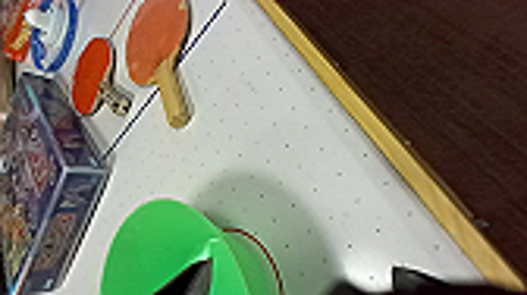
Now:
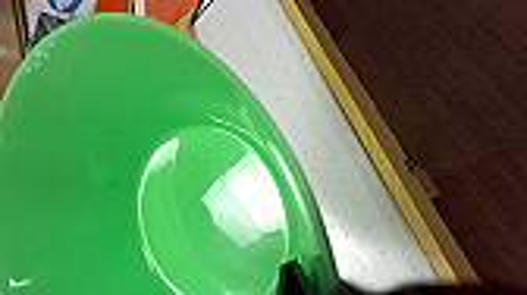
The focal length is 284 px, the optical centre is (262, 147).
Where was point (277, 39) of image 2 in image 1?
[277, 72]
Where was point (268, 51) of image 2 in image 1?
[267, 88]
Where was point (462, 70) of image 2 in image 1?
[481, 98]
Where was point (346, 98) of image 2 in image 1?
[385, 139]
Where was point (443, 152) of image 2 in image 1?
[478, 189]
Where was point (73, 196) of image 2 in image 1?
out of view
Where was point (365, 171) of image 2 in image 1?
[431, 246]
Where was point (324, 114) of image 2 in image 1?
[353, 163]
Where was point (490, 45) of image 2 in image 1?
[507, 69]
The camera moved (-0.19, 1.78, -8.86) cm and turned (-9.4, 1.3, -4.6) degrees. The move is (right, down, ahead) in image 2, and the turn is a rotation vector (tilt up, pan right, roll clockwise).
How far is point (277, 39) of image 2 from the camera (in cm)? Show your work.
In image 1: (277, 72)
Lens distortion: small
With the camera's turn undone = (277, 72) rotated by (9.4, -1.3, 4.6) degrees = (279, 21)
Shift in y = 21 − 39 = -18 px
Pixels from centre = 21 − 147 = -126 px
Depth = (focal length × move down − pixels from centre × move ahead) / shift = (284 × 1.78 − (-126) × (-8.86)) / (-18) = (505.52 − 1116.36) / (-18) = -610.84 / (-18) = 33.9 cm
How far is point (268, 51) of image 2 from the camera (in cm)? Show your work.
In image 1: (267, 88)
Lens distortion: small
With the camera's turn undone = (267, 88) rotated by (9.4, -1.3, 4.6) degrees = (268, 38)
Shift in y = 38 − 51 = -13 px
Pixels from centre = 38 − 147 = -109 px
Depth = (focal length × move down − pixels from centre × move ahead) / shift = (284 × 1.78 − (-109) × (-8.86)) / (-13) = (505.52 − 965.74) / (-13) = -460.22 / (-13) = 35.4 cm
